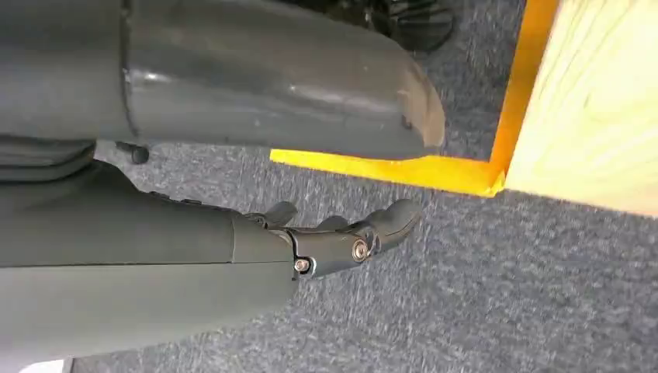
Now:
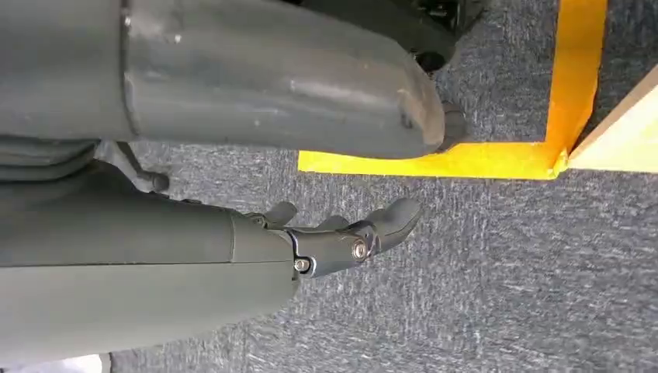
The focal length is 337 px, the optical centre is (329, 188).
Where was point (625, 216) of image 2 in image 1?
[544, 237]
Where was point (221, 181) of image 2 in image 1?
[198, 161]
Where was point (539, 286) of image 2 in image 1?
[467, 290]
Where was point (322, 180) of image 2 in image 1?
[290, 172]
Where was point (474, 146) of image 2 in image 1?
[428, 158]
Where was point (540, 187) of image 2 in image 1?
[479, 203]
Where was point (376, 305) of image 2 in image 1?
[326, 292]
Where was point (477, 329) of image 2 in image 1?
[410, 322]
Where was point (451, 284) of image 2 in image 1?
[393, 280]
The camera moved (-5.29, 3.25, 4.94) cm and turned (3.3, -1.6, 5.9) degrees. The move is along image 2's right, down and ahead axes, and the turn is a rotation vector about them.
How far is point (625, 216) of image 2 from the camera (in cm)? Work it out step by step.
Match in image 1: (544, 237)
Lens distortion: small
Corrected for the turn = (544, 237) rotated by (-3.3, 1.6, -5.9) degrees = (564, 235)
Disparity in x = 564 - 625 = -61 px
Pixels from centre = 564 - 329 = 235 px
Depth = (focal length × move right - pixels from centre × move ahead) / disparity = (337 × (-5.29) - 235 × 4.94) / (-61) = (-1782.73 - 1160.9) / (-61) = -2943.63 / (-61) = 48.3 cm
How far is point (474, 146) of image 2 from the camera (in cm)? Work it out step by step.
Match in image 1: (428, 158)
Lens distortion: small
Corrected for the turn = (428, 158) rotated by (-3.3, 1.6, -5.9) degrees = (435, 167)
Disparity in x = 435 - 474 = -39 px
Pixels from centre = 435 - 329 = 106 px
Depth = (focal length × move right - pixels from centre × move ahead) / disparity = (337 × (-5.29) - 106 × 4.94) / (-39) = (-1782.73 - 523.64) / (-39) = -2306.37 / (-39) = 59.1 cm
